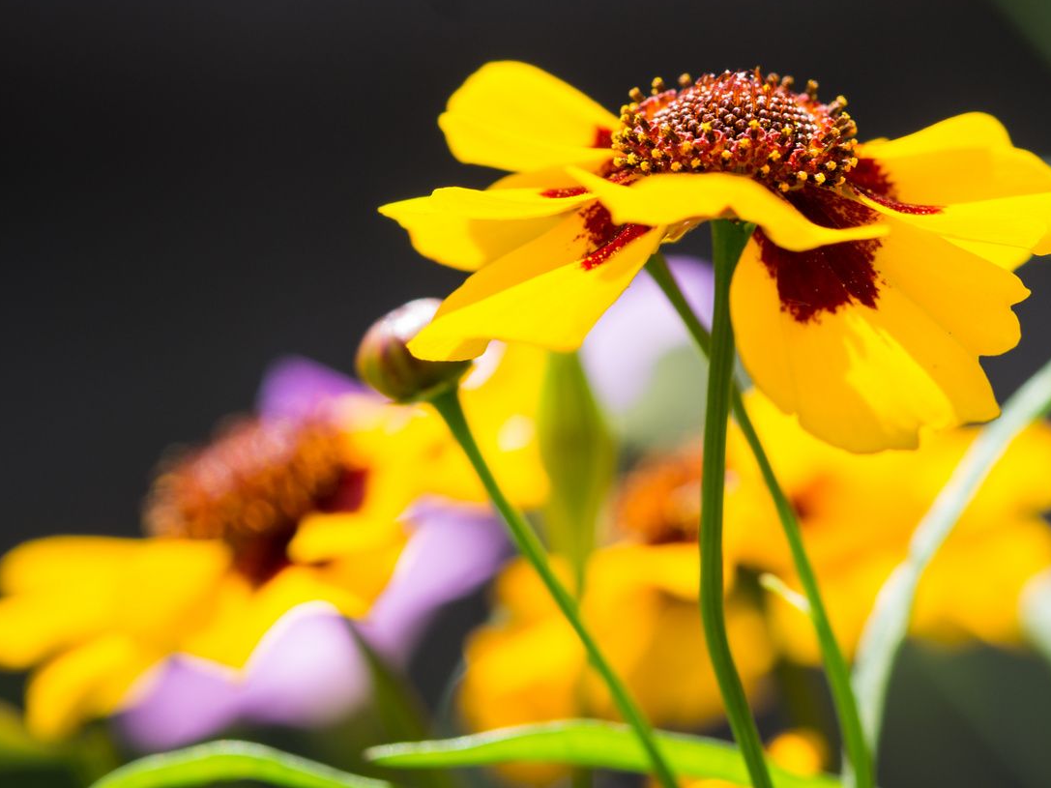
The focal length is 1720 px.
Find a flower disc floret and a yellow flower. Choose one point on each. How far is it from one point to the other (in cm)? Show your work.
Flower disc floret: at (736, 131), depth ~ 8.7 cm
Yellow flower: at (809, 270), depth ~ 8.1 cm
Difference across the image ~ 0.8 cm
Depth difference = 8.7 - 8.1 = 0.6 cm
Total distance = sqrt(difference across the image**2 + depth difference**2) = sqrt(0.8**2 + 0.6**2) = 1.0 cm
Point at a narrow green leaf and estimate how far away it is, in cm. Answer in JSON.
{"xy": [971, 481], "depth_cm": 8.4}
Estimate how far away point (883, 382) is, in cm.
7.4
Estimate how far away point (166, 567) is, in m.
0.102
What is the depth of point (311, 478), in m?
0.120
